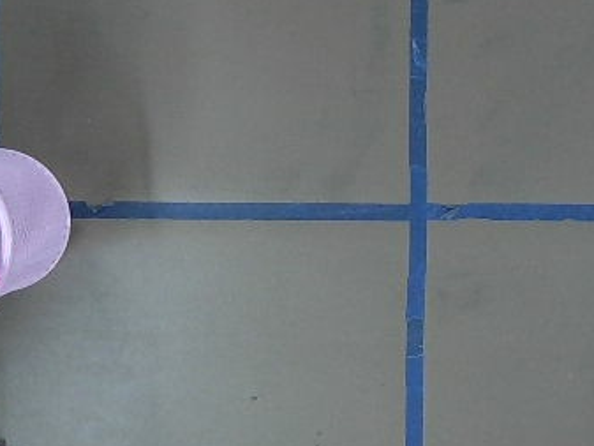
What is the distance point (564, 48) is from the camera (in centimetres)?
45.8

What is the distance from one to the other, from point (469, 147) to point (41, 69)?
0.815 ft

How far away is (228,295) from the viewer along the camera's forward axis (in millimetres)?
479

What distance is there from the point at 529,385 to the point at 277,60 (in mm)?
238

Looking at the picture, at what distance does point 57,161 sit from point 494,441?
0.301 m

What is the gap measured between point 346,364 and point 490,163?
0.143 m

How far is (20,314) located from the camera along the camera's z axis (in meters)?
0.485

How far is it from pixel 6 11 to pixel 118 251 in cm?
15.0

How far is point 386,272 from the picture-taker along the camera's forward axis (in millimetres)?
474

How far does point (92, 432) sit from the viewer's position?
489 mm

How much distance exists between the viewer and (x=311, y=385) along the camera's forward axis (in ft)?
1.578

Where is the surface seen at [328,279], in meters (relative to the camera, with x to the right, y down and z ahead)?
(0.018, 0.033, 0.475)

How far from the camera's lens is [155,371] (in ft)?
1.589

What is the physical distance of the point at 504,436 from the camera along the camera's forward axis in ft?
1.572

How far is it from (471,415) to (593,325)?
3.46 inches

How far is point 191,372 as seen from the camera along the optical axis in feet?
1.586

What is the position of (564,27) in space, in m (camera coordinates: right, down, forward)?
(0.152, -0.111, 0.457)

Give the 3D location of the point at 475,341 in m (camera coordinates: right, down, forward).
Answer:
(0.104, 0.069, 0.475)
